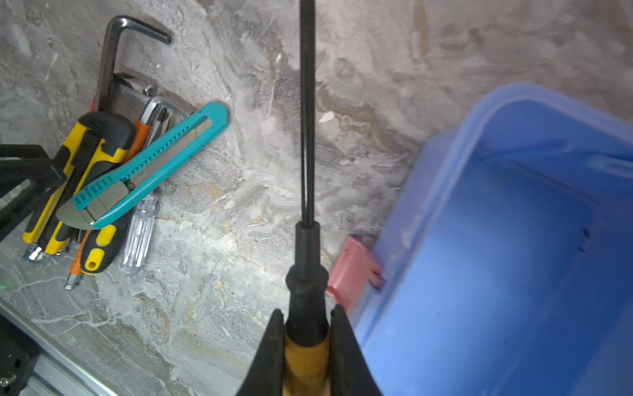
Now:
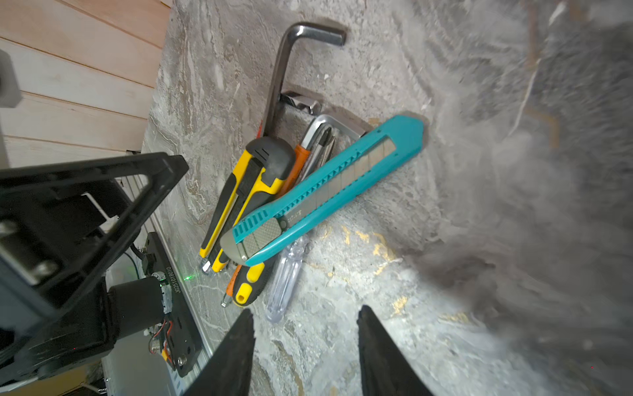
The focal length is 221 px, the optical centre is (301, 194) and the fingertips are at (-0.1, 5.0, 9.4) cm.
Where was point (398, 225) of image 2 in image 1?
[221, 174]
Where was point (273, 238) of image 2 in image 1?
[122, 197]
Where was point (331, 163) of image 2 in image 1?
[168, 134]
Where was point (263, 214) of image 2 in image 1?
[107, 179]
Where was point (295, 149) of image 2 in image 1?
[135, 124]
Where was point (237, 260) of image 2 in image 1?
[84, 227]
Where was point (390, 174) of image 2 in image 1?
[212, 141]
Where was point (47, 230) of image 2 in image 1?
out of view
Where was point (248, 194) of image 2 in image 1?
[87, 164]
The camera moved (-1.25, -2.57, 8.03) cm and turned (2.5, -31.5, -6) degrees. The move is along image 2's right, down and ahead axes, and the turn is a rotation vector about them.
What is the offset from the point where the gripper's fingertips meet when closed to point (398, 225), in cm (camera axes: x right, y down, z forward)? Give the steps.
Match in image 1: (221, 174)
Lens distortion: small
Without the rotation = (221, 174) rotated by (-2.5, 31.5, 6) degrees = (348, 183)
Disparity in x = 348 - 398 = -50 px
Pixels from centre = 348 - 301 = 47 px
Depth = (focal length · move right - pixels from centre · move ahead) / disparity = (221 · (-1.25) - 47 · 8.03) / (-50) = (-276.25 - 377.41) / (-50) = -653.66 / (-50) = 13.1 cm
Right of the camera = (x - centre x) · depth / focal length = (398 - 301) · 13.1 / 221 = 5.7 cm
Down from the camera = (y - centre y) · depth / focal length = (225 - 194) · 13.1 / 221 = 1.8 cm
Offset = (right, down, depth) - fingertips = (5.7, 1.8, 13.1) - (-0.1, 5.0, 9.4) = (5.8, -3.2, 3.7) cm
If I closed now, would that point be between the fingertips? no
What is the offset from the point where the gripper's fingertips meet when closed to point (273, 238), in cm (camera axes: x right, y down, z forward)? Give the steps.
Match in image 1: (122, 197)
Lens distortion: small, but non-square pixels can throw off triangulation
Estimated depth ≈ 15.2 cm
Right of the camera ≈ -1.9 cm
Down from the camera ≈ 2.8 cm
Offset = (right, down, depth) - fingertips = (-1.9, 2.8, 15.2) - (-0.1, 5.0, 9.4) = (-1.8, -2.2, 5.8) cm
If I closed now, would that point be between the fingertips? no
